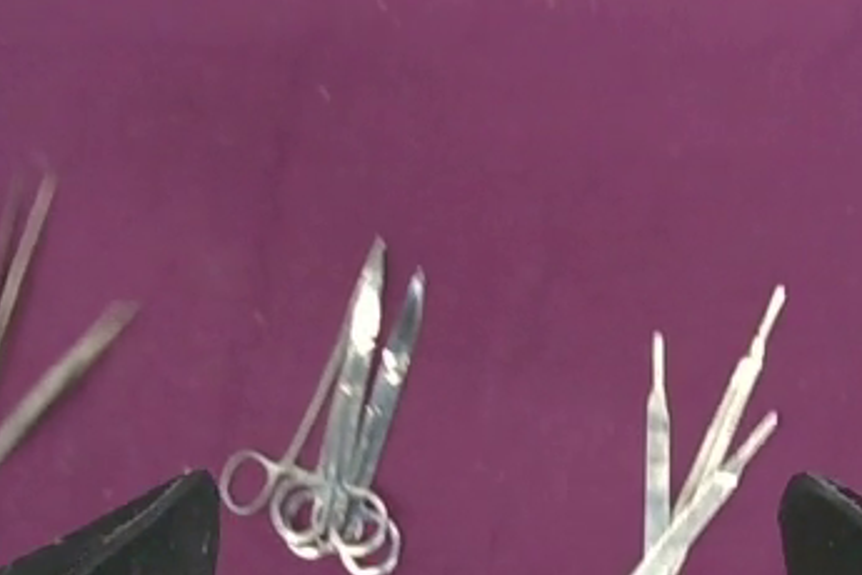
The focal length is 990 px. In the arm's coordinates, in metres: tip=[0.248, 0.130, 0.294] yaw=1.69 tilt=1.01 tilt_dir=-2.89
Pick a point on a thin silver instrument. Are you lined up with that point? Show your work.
Thin silver instrument: pixel (68, 371)
Where the gripper would land if lowered straight down: (637, 496)
Offset right in the image ≈ -0.264 m
Offset up in the image ≈ 0.059 m
Image right, in the arm's axes = (cos(yaw), sin(yaw)) = (cos(1.69), sin(1.69)) = (-0.119, 0.993)
Image up, in the arm's axes = (-sin(yaw), cos(yaw)) = (-0.993, -0.119)
Move = offset right × image right + offset up × image up = -0.264 × (-0.119, 0.993) + 0.059 × (-0.993, -0.119) = (-0.027, -0.269) m
New position = tip + move = (0.248, 0.130) + (-0.027, -0.269) = (0.221, -0.139) m
Distance to move = √((-0.027)² + (-0.269)²) = 0.270 m
Lined up (within 0.02 m)? 0.270 ≥ 0.02, so no
